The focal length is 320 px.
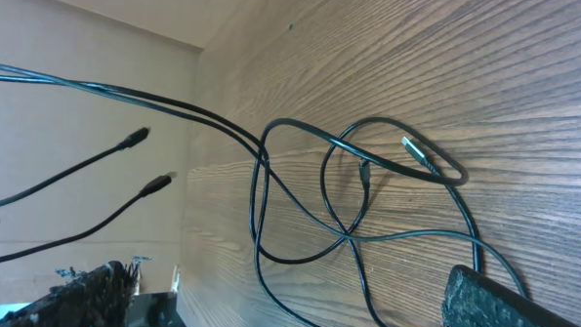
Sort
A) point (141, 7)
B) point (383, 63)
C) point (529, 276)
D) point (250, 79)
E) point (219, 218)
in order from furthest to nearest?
1. point (141, 7)
2. point (219, 218)
3. point (250, 79)
4. point (383, 63)
5. point (529, 276)

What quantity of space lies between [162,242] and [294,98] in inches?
27.72

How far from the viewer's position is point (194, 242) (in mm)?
858

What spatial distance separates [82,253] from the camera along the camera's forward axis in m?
0.849

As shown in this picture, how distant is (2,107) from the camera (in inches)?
31.19

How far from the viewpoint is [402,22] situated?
315mm

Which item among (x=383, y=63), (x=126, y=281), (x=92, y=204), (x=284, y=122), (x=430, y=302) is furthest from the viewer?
(x=92, y=204)

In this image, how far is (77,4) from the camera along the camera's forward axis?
2.673 feet

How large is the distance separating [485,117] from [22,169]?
39.53 inches

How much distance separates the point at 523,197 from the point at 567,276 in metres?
0.051

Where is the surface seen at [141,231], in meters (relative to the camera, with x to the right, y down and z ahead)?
(-0.439, 0.201, 0.932)

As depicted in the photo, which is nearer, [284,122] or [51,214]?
[284,122]

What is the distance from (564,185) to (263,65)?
497mm

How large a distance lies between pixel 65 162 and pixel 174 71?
0.406 metres

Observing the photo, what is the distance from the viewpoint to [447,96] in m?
0.265

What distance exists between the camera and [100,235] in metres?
0.876

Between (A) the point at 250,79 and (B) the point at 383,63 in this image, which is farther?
(A) the point at 250,79

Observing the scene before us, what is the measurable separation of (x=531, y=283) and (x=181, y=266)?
925 mm

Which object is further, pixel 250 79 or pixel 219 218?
pixel 219 218

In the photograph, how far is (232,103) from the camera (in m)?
0.712

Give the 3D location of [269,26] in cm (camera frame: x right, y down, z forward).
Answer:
(-3.8, -25.2, 58.4)

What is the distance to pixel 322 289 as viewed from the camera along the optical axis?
14.90 inches

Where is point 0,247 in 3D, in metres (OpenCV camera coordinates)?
(-0.703, 0.204, 0.769)
